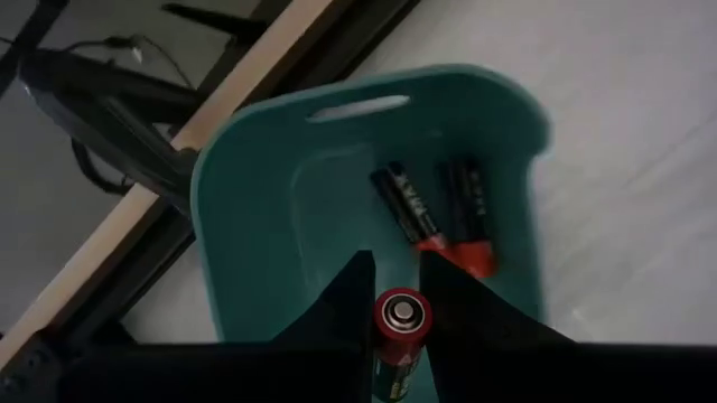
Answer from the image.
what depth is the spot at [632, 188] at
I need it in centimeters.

Approximately 14.7 centimetres.

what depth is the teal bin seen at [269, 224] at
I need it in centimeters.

Approximately 15.0 centimetres.

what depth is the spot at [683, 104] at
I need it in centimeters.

Approximately 14.0 centimetres.

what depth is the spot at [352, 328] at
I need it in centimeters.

Approximately 6.2 centimetres.

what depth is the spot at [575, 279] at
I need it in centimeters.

Approximately 15.4 centimetres.

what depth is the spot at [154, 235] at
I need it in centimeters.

Approximately 17.3 centimetres.

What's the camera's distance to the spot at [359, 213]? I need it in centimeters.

That's 16.3 centimetres.

